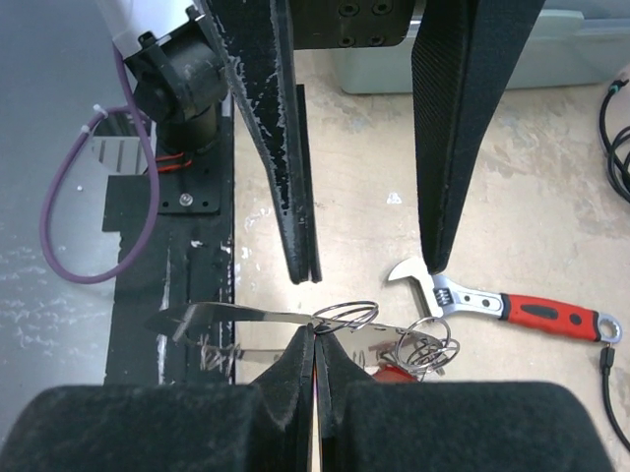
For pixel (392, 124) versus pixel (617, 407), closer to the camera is pixel (617, 407).
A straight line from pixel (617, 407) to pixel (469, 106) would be 18 inches long.
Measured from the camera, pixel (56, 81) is 20 inches away.
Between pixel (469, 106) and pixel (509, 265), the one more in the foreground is pixel (469, 106).
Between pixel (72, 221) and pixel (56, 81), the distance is 7 inches.
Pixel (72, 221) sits 17 inches from the camera.
